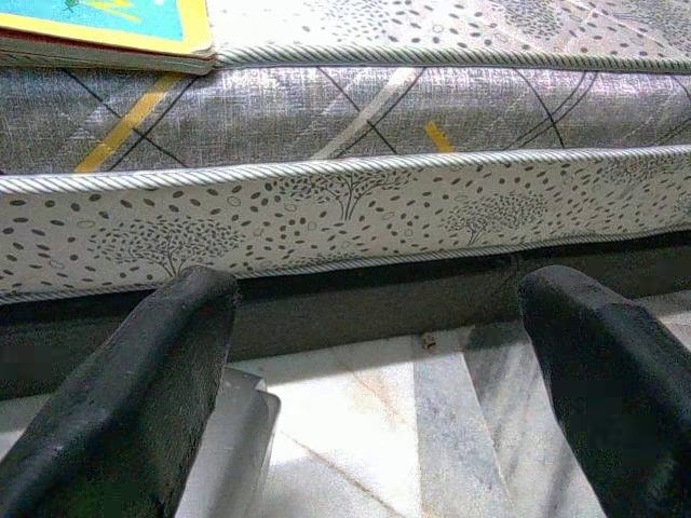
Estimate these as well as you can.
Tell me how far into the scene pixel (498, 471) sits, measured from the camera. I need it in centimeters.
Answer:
55.8 cm
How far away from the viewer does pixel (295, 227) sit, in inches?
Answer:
13.6 in
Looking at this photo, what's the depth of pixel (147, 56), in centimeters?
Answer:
23.3 cm
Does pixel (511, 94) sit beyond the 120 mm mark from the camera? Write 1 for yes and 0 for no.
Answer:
1
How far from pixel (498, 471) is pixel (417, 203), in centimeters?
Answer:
40.0 cm
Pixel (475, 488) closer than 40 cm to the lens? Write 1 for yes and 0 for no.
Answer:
0
